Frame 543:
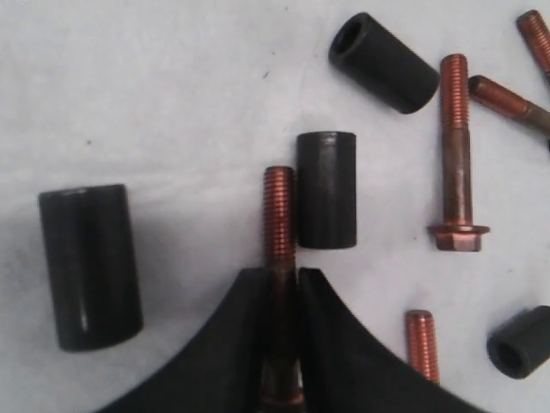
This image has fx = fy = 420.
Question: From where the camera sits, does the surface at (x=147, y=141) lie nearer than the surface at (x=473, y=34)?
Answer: yes

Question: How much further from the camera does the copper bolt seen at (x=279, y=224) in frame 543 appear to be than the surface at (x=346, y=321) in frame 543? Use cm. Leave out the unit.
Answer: 2.6

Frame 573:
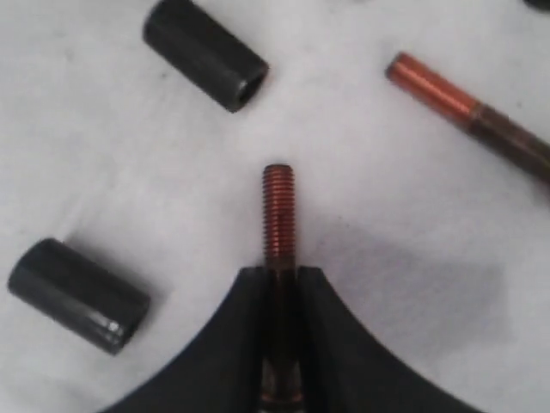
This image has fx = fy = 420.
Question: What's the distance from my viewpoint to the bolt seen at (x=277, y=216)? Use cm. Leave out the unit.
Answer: 10.7

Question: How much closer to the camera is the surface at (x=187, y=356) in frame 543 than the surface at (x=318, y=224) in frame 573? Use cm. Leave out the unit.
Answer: 3.7

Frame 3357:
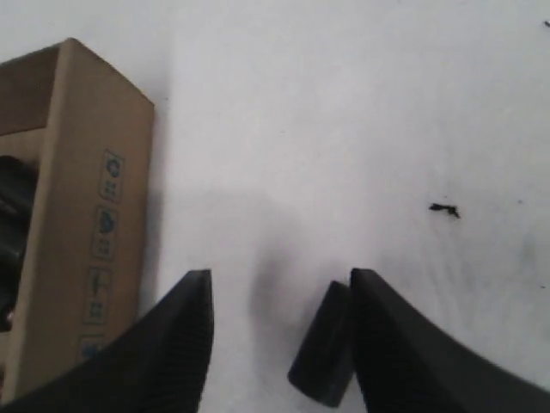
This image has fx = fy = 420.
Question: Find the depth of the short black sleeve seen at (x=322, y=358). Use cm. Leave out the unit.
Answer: 12.2

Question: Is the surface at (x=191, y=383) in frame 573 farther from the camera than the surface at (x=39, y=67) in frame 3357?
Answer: no

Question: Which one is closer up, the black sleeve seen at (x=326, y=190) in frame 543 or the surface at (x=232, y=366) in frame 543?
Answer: surface at (x=232, y=366) in frame 543

